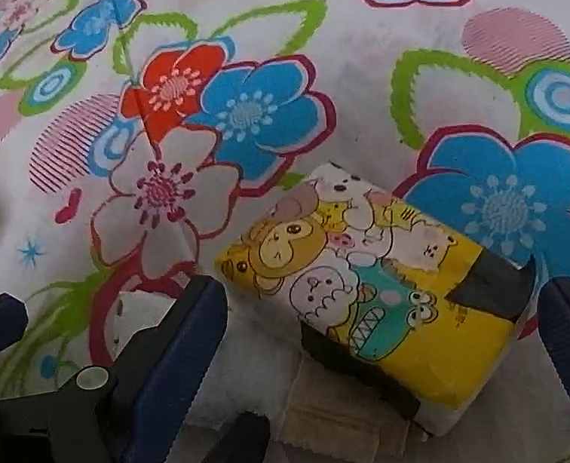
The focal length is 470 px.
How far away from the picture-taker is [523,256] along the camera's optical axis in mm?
134

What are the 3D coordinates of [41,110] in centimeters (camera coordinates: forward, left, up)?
(24.4, 14.8, 6.4)

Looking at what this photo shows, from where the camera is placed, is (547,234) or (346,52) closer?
(547,234)

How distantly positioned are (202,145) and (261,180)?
36mm

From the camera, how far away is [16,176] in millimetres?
218

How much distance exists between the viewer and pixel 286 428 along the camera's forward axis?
4.60 inches

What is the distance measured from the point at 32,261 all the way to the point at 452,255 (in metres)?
0.171

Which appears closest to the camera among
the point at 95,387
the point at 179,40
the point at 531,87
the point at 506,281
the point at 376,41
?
the point at 95,387

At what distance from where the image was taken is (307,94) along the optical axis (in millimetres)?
195

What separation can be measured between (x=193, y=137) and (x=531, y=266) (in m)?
0.146

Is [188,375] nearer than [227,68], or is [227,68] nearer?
[188,375]

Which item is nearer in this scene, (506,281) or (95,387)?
(95,387)

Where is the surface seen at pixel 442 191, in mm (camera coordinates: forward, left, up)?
(154, -54, 13)

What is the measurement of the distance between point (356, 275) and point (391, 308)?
0.47 inches

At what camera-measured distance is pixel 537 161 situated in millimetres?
150

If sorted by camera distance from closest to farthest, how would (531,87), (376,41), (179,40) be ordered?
(531,87), (376,41), (179,40)

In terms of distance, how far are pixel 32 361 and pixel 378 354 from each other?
13.8 cm

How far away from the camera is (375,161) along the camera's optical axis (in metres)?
0.167

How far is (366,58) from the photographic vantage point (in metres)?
0.199

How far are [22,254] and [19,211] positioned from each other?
2.7 cm

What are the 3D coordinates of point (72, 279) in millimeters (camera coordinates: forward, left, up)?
(174, 87, -22)

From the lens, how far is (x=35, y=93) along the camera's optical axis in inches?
10.15

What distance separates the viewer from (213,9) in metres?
0.255
